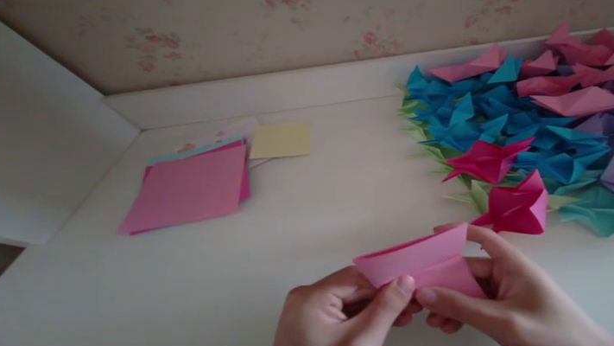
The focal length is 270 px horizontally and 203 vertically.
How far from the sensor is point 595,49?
0.28 meters

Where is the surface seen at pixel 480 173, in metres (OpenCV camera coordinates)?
(0.195, 0.004, 0.268)

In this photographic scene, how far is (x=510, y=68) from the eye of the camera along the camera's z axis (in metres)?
0.32

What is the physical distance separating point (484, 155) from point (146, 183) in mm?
492

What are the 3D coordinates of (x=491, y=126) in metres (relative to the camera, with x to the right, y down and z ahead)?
(0.225, -0.072, 0.278)

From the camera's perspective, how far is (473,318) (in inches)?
6.74

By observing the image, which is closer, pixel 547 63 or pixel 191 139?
pixel 547 63

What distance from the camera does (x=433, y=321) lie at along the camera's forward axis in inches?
7.94

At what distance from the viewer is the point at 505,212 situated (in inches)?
9.35

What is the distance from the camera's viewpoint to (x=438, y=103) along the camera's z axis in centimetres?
36.1

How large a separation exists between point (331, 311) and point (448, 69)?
42.8cm

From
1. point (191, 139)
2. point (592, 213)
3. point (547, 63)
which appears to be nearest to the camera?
point (592, 213)

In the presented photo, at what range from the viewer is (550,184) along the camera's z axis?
0.25 meters

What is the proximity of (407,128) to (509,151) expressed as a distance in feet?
0.56

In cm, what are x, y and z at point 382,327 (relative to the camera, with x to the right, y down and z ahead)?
(5.2, 13.2, 18.8)

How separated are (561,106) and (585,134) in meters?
0.05

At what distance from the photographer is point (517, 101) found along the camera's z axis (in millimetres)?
310

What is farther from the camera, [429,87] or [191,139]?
[191,139]

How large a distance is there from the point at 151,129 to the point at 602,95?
78.9 centimetres

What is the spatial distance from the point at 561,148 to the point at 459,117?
0.13 metres

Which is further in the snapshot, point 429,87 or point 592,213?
point 429,87

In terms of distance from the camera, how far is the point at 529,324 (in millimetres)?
152

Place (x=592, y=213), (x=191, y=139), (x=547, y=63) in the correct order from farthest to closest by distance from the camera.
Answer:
(x=191, y=139)
(x=547, y=63)
(x=592, y=213)
